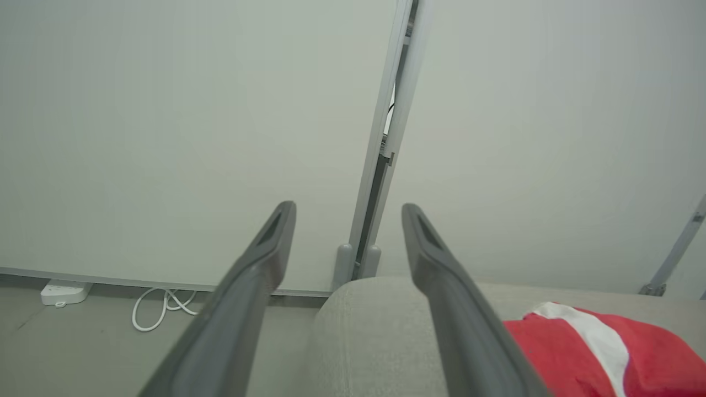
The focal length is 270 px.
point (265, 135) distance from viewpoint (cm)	59.9
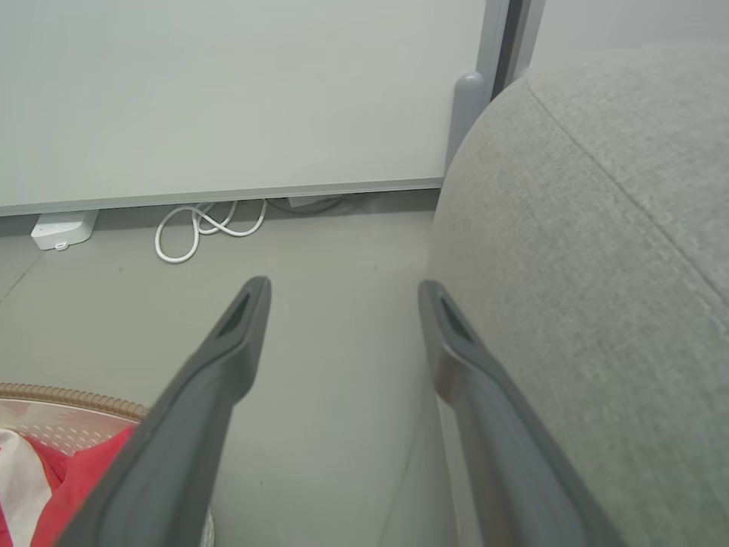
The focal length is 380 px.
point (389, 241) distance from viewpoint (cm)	63.9
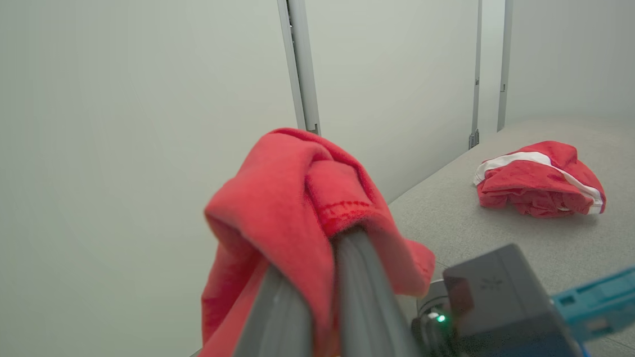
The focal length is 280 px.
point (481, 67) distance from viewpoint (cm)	135.6
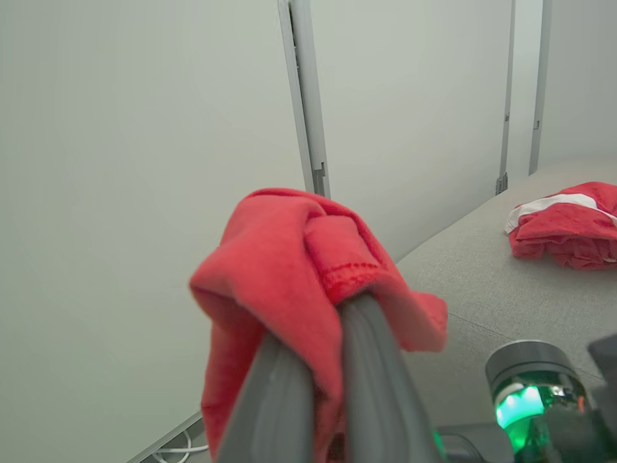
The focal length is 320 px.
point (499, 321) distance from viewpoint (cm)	39.8
